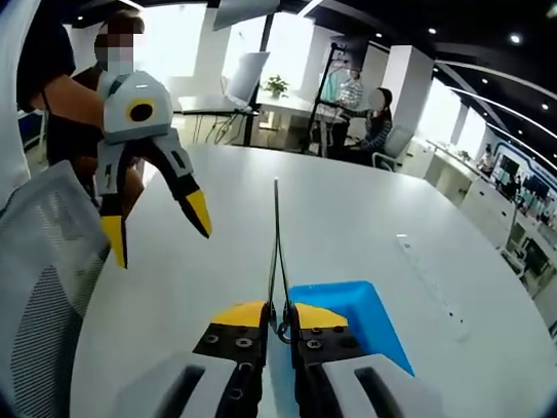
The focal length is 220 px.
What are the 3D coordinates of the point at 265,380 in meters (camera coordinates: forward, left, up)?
(0.182, 0.015, -0.187)

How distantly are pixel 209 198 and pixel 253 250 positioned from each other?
16.6 cm

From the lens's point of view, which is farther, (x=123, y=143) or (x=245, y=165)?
(x=245, y=165)

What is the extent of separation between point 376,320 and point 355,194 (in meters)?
0.425

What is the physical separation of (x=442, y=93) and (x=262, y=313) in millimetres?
5753

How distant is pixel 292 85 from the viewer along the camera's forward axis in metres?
3.698

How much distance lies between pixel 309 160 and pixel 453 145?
5.573m

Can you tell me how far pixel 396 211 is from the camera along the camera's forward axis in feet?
1.884

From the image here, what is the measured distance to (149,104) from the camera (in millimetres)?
160

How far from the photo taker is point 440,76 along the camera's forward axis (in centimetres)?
324.4

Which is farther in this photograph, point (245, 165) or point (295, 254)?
point (245, 165)

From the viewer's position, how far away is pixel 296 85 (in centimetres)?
370.8

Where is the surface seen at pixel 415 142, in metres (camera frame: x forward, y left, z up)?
(2.792, -2.153, 1.041)

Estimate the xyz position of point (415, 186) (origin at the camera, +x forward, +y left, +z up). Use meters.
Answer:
(0.828, -0.615, 0.099)

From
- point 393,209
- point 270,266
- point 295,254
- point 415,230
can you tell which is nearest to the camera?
point 270,266

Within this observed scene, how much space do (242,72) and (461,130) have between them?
5.926 m

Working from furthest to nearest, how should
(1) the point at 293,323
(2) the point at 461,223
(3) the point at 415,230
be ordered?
(2) the point at 461,223, (3) the point at 415,230, (1) the point at 293,323

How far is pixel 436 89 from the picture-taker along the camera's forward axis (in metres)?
3.381

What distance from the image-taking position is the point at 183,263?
0.961ft

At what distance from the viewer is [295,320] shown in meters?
0.087

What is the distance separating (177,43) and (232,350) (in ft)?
15.731

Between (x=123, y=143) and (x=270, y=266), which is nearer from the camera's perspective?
(x=123, y=143)

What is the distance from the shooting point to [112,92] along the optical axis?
0.137 meters
